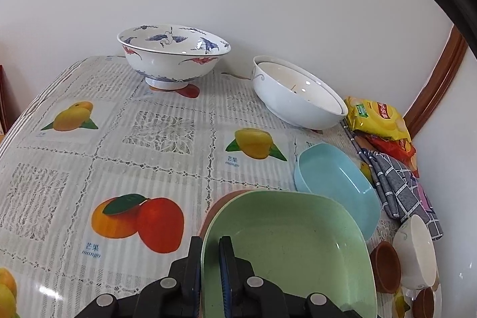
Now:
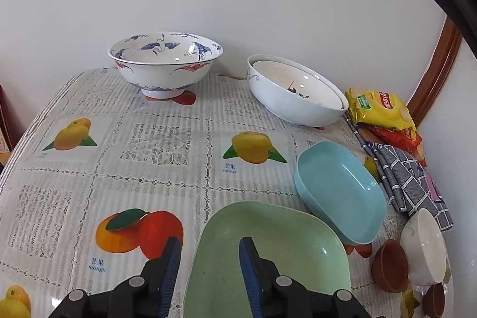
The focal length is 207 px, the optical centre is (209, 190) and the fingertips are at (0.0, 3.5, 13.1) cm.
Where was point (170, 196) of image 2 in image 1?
[171, 184]
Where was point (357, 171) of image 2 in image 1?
[354, 174]
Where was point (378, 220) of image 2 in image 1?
[373, 223]
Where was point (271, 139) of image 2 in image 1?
[272, 137]
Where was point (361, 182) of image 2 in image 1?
[357, 186]
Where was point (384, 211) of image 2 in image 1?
[378, 215]
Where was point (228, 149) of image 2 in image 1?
[230, 142]
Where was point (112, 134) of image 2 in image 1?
[114, 118]
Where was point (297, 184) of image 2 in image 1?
[297, 181]
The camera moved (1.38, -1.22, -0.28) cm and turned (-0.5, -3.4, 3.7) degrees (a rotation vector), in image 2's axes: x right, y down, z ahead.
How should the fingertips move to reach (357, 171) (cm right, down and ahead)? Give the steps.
In image 1: (354, 174)
Lens distortion: too large to triangulate
Depth by eye ≈ 24.9 cm
Right of the camera ≈ 22.1 cm
Down from the camera ≈ -2.9 cm
From the fingertips = (right, down, depth) - fingertips = (22.1, -2.9, 24.9) - (0.0, 3.5, 13.1) = (22.1, -6.4, 11.8) cm
Between the fingers? no
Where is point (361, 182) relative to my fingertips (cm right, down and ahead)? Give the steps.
In image 1: (357, 186)
Lens distortion: too large to triangulate
Depth by eye ≈ 24.6 cm
Right of the camera ≈ 22.6 cm
Down from the camera ≈ -1.2 cm
From the fingertips = (right, down, depth) - fingertips = (22.6, -1.2, 24.6) - (0.0, 3.5, 13.1) = (22.6, -4.7, 11.5) cm
Between the fingers? no
